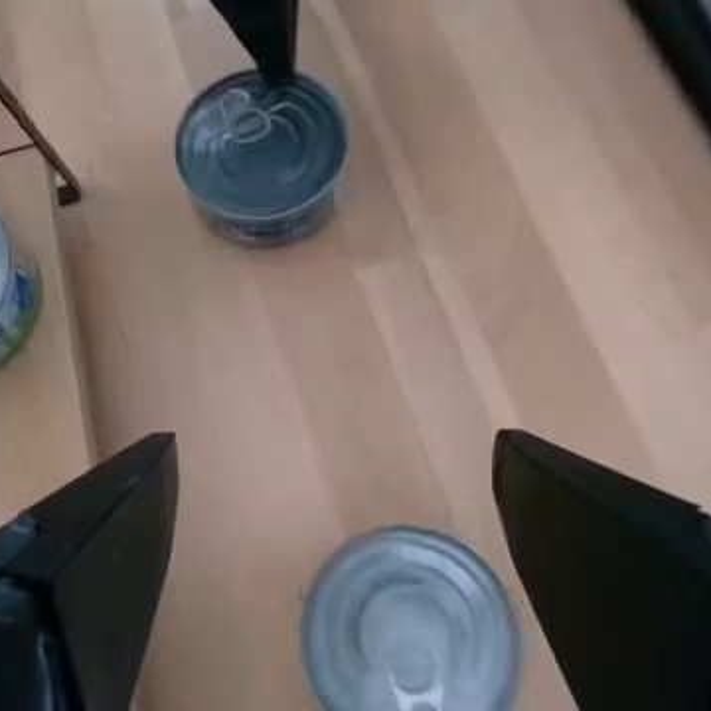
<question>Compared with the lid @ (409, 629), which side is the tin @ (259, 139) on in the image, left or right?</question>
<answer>Left</answer>
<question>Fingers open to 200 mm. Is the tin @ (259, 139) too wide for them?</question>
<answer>No</answer>
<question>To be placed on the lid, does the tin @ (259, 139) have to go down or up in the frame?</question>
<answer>Down</answer>
